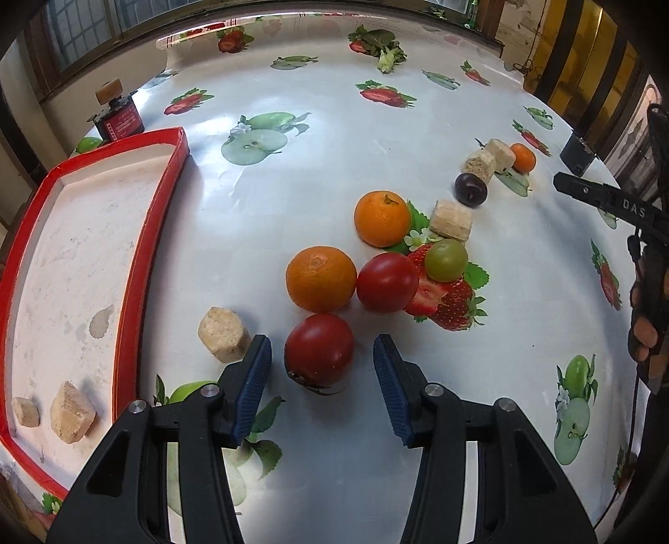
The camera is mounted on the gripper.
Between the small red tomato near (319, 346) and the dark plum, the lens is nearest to the small red tomato.
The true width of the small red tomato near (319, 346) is 3 cm.
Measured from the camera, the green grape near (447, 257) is 14 cm away.
